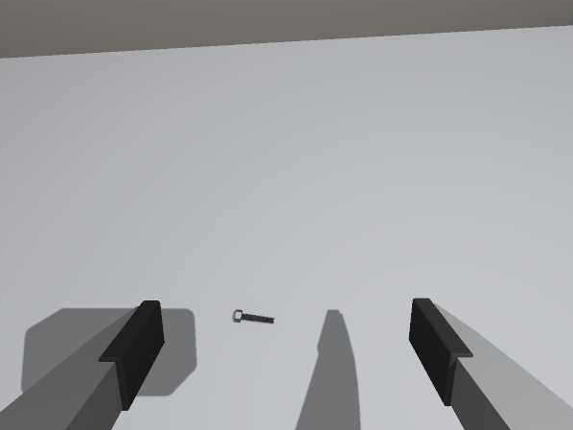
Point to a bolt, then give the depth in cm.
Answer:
(251, 318), 20.1 cm

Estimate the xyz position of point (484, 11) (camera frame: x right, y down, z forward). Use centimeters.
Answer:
(36.6, -37.5, 63.1)

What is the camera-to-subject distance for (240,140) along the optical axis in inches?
10.03

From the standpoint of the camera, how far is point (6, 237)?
0.22 meters

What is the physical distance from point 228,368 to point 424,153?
0.652ft

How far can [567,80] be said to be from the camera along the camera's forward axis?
293 millimetres

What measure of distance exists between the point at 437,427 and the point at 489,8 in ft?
2.36

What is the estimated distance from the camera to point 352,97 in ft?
0.90

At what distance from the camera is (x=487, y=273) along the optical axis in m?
0.22

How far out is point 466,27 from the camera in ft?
2.16

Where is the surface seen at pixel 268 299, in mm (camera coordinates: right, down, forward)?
(-11, 51, 210)

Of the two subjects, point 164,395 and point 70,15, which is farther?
point 70,15

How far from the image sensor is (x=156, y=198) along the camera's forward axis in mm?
234

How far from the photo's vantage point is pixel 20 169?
0.24 metres

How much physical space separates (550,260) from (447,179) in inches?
3.26

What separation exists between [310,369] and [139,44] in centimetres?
61.8

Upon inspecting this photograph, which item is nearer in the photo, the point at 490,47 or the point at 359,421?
the point at 359,421

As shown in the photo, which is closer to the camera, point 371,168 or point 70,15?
point 371,168
